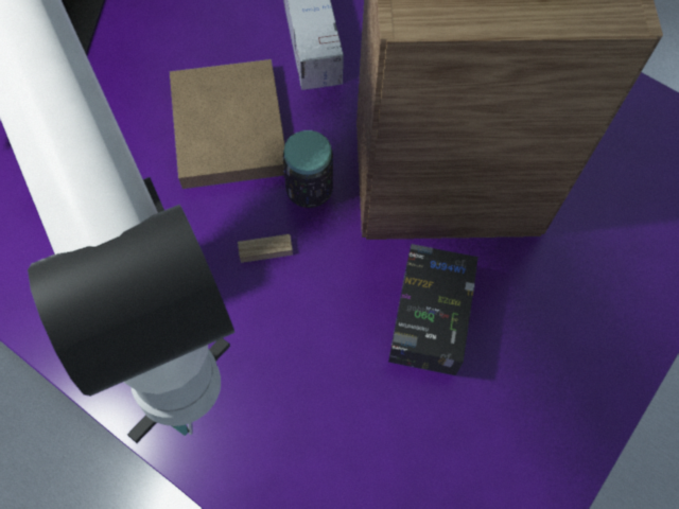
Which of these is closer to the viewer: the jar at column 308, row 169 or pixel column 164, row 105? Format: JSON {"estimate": "jar at column 308, row 169"}
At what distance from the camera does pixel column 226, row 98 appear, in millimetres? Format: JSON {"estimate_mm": 1175}
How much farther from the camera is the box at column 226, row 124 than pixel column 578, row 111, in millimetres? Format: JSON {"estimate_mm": 324}
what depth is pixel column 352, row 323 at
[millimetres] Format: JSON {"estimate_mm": 1056}
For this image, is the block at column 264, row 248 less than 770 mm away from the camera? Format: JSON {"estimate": false}
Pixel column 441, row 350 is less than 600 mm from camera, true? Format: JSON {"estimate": false}
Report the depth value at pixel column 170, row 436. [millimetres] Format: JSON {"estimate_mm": 986}
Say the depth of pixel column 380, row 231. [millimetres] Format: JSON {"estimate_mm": 1089}
